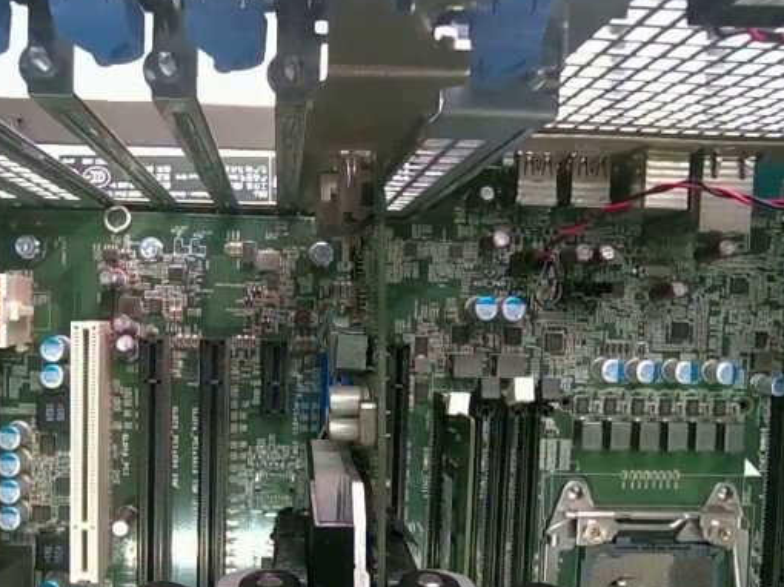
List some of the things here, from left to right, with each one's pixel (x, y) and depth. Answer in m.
- white pci slot: [91, 383]; 0.196 m
- silver capacitor: [126, 346]; 0.197 m
- black expansion slot: [154, 361]; 0.205 m
- black expansion slot: [274, 354]; 0.205 m
- black expansion slot: [398, 417]; 0.208 m

